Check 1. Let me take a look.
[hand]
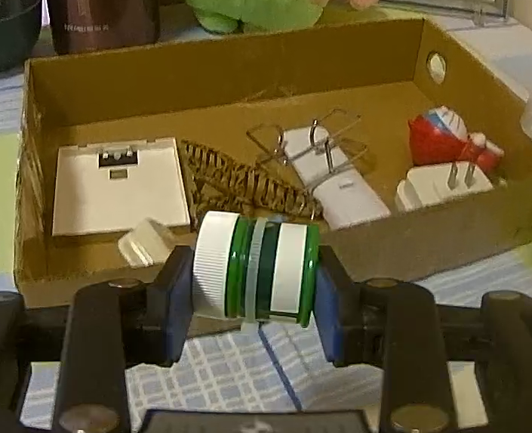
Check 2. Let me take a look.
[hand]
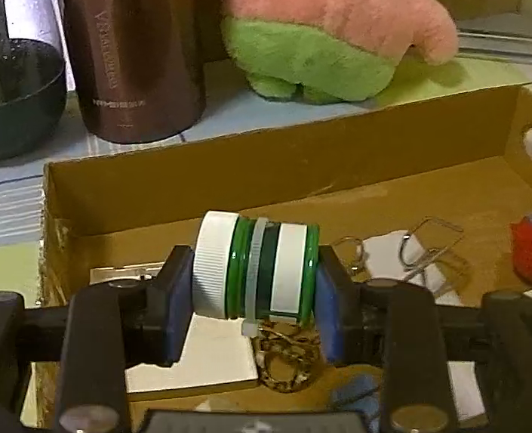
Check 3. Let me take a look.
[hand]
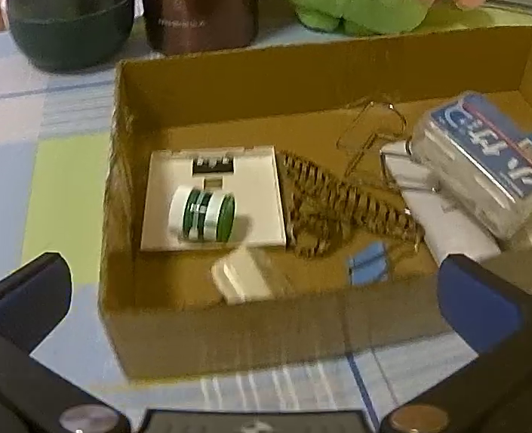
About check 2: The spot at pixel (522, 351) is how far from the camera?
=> approximately 7.7cm
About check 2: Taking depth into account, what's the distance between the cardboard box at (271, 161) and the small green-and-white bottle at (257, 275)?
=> approximately 23.4cm
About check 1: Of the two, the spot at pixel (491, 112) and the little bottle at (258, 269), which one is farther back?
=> the spot at pixel (491, 112)
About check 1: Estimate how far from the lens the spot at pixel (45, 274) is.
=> approximately 30.3cm
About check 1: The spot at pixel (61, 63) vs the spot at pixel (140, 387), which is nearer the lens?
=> the spot at pixel (140, 387)
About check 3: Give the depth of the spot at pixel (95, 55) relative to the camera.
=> approximately 47.4cm
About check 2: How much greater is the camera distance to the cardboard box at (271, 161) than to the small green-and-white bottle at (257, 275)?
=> approximately 22.9cm
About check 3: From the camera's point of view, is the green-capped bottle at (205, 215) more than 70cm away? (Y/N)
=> N
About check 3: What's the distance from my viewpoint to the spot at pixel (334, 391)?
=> approximately 27.8cm
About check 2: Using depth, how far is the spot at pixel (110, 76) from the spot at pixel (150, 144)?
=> approximately 6.5cm
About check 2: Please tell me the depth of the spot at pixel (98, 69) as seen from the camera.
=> approximately 40.7cm
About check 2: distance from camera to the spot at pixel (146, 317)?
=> approximately 10.2cm
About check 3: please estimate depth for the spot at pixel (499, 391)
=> approximately 6.9cm
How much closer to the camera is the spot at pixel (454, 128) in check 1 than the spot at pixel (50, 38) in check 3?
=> 6.8cm
